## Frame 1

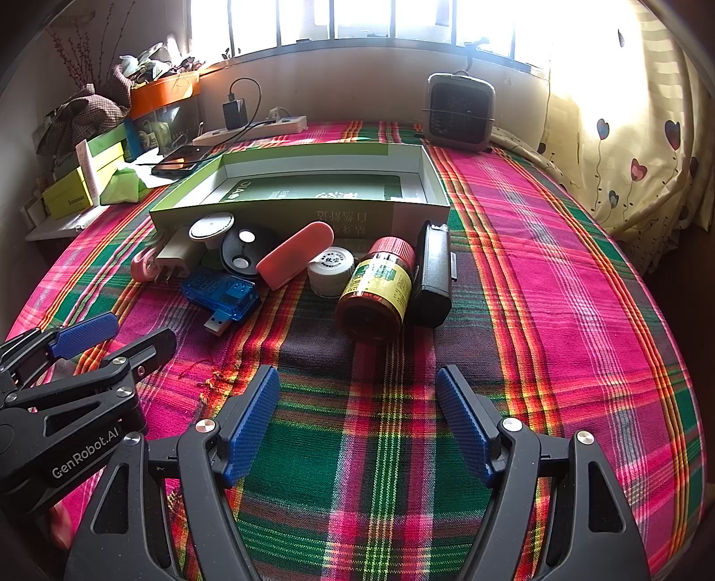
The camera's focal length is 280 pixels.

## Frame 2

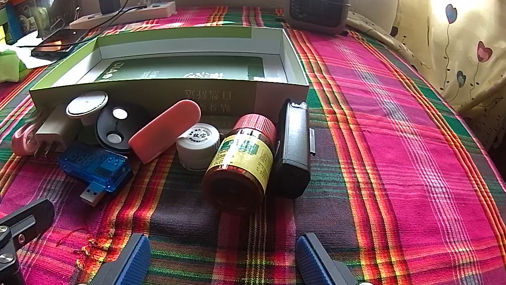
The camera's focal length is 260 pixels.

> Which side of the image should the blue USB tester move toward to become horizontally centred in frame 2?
right
